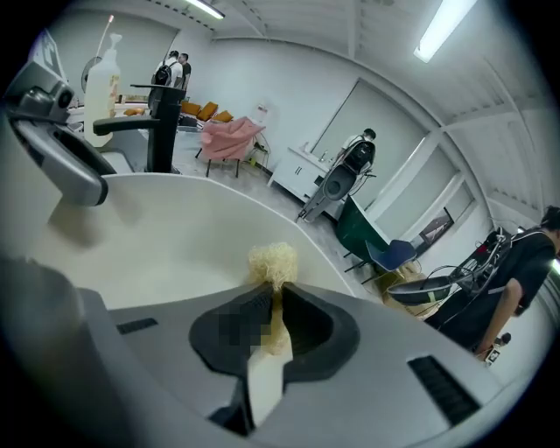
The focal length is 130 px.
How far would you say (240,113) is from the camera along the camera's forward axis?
239.1 cm

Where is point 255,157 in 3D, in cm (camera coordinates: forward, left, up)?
(265.2, 51.5, 130.8)

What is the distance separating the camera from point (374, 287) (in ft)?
5.294

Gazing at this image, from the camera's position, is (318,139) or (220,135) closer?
(220,135)

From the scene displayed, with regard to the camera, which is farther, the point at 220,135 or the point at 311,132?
the point at 311,132

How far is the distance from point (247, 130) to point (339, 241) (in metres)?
2.299

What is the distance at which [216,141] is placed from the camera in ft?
4.711

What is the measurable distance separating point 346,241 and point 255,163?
2.356 meters

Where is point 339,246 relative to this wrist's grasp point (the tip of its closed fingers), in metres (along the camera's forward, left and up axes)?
(1.879, -0.969, -0.388)

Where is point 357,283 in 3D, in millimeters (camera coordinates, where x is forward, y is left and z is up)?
(1507, -1033, -869)

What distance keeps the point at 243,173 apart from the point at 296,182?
94.5 centimetres

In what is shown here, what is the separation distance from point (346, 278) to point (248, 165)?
2.653 metres

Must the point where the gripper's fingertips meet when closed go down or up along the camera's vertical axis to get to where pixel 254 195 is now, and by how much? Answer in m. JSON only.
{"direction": "up", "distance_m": 0.394}

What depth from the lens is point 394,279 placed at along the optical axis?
1.431 meters

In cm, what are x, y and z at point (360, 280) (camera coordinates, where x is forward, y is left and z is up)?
(157.8, -111.8, -86.1)

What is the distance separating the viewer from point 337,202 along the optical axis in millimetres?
2360

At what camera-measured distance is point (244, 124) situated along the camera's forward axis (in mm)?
1813

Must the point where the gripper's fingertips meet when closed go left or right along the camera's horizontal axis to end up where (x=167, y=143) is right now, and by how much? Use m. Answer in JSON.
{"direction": "left", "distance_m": 0.211}

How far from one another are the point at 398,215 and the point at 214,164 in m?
3.510

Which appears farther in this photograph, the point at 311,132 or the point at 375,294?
the point at 311,132

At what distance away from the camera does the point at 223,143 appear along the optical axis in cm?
149.6

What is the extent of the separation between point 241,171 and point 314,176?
51.02 inches

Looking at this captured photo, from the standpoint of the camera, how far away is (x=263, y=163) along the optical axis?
2.665 m

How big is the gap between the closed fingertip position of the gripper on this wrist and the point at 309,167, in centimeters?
206.8

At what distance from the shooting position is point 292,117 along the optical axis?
82.99 inches
